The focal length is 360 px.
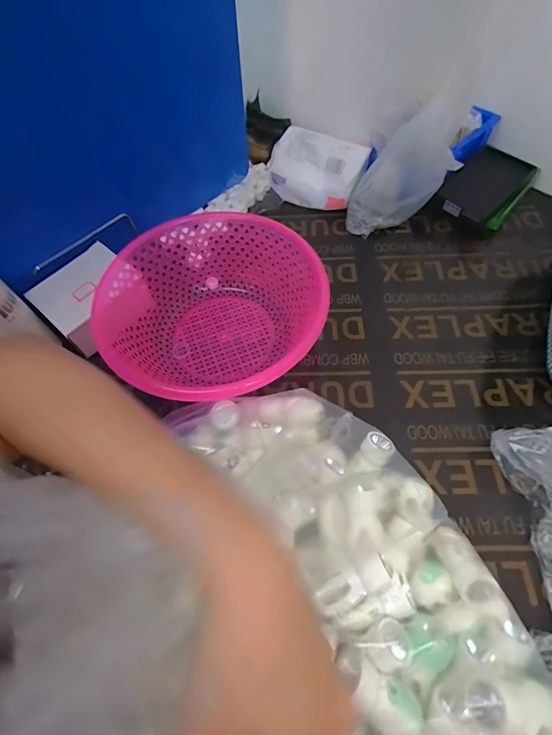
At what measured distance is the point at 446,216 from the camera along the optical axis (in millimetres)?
575

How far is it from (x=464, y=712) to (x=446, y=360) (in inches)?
13.26

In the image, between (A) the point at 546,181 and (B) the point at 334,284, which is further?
(A) the point at 546,181

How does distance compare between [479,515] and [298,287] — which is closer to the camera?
[479,515]

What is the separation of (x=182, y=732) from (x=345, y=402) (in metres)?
0.326

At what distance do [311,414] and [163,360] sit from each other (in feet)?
0.689

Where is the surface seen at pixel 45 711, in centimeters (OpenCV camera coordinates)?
(-9.5, 14.2, 15.0)

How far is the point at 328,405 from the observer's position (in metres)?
0.378

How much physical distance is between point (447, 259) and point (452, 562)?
1.363ft

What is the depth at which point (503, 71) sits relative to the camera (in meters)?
0.538

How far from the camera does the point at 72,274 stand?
1.591ft

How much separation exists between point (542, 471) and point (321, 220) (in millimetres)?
458

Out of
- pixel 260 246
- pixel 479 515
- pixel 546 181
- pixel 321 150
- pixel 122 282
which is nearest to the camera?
pixel 479 515

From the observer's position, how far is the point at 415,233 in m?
0.570

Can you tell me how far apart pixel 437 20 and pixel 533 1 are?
12.9 centimetres

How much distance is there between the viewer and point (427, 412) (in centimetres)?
42.9

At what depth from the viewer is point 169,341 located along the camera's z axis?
0.486 meters

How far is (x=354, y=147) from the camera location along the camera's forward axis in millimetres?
584

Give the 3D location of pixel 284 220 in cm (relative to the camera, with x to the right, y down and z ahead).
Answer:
(1.4, -24.0, 59.3)

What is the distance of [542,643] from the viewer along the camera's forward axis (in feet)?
1.004

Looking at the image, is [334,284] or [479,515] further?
[334,284]

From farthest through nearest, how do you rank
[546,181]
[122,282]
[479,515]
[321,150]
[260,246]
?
[546,181] > [321,150] > [260,246] > [122,282] > [479,515]

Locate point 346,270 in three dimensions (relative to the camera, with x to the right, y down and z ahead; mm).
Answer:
(105, -144, 537)
